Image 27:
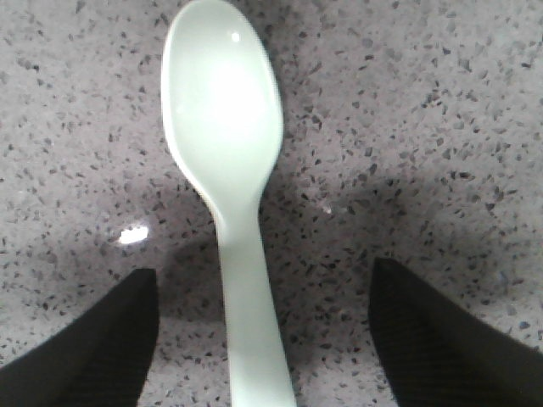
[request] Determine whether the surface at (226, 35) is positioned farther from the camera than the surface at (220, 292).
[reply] nope
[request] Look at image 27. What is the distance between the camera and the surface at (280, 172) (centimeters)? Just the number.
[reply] 12.6
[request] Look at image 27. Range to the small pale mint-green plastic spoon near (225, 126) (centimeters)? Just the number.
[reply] 11.4
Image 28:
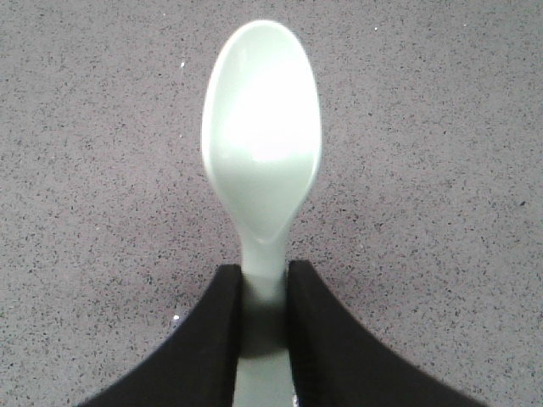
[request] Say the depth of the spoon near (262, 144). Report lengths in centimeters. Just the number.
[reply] 11.1
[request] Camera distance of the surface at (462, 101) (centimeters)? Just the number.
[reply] 40.4
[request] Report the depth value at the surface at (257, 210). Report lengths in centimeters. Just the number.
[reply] 11.2
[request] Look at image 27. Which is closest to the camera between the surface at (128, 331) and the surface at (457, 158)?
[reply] surface at (128, 331)
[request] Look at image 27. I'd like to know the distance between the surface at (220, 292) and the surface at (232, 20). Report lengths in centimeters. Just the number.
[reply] 7.9
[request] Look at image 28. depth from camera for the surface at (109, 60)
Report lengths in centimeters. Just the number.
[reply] 41.0
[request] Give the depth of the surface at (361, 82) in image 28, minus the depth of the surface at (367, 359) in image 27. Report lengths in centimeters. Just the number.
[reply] 27.6
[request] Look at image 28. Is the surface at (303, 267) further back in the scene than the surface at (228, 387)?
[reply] yep
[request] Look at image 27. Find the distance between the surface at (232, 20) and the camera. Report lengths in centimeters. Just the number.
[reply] 10.9
